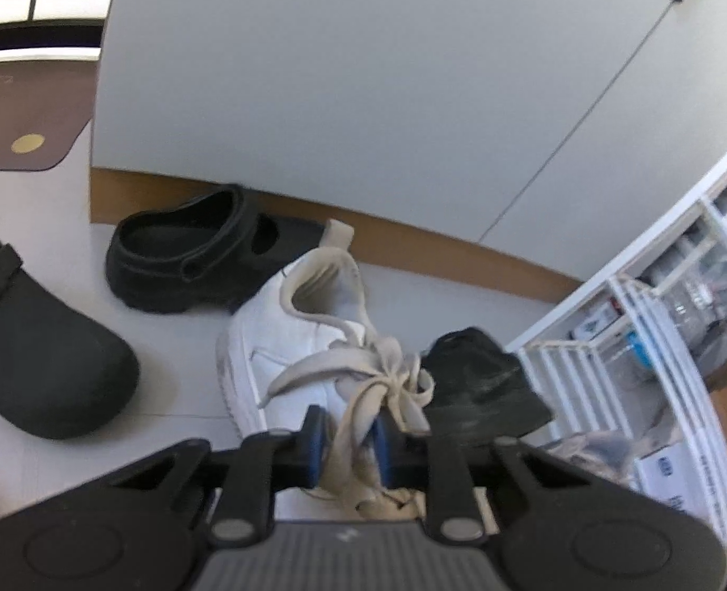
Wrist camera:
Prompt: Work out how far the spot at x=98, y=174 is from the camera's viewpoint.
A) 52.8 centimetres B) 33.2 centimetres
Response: B)

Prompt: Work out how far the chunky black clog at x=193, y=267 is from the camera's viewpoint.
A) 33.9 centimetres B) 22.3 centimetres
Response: A)

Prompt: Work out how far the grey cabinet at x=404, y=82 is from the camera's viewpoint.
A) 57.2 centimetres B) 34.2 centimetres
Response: B)

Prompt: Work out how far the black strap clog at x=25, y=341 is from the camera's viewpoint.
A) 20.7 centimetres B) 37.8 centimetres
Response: A)

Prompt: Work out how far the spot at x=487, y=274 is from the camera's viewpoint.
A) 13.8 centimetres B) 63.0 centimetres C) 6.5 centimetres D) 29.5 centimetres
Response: B)

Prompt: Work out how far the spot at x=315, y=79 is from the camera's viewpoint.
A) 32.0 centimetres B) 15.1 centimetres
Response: A)

